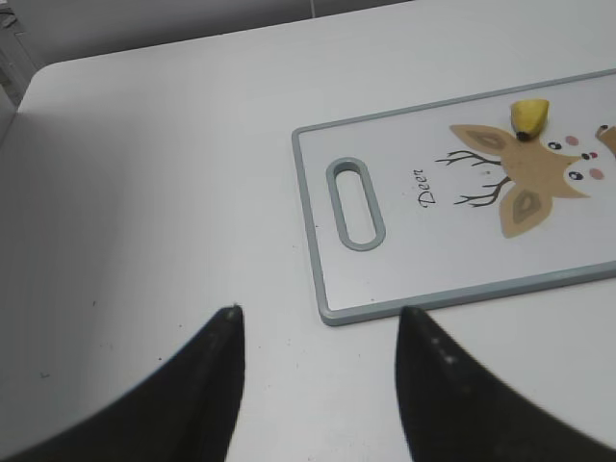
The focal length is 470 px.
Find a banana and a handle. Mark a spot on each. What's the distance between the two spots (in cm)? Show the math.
Banana: pixel (529, 113), depth ≈ 43.3 cm
Handle: pixel (345, 164), depth ≈ 45.7 cm
Offset in the image plane ≈ 17.1 cm
Depth offset = 45.7 - 43.3 = 2.4 cm
Total distance = √(offset in the image plane² + depth offset²) = √(17.1² + 2.4²) = 17.3 cm
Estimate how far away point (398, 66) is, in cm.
55.1
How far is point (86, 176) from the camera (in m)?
0.493
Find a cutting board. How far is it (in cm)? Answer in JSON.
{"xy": [479, 214], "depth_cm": 40.1}
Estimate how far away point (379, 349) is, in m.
0.341
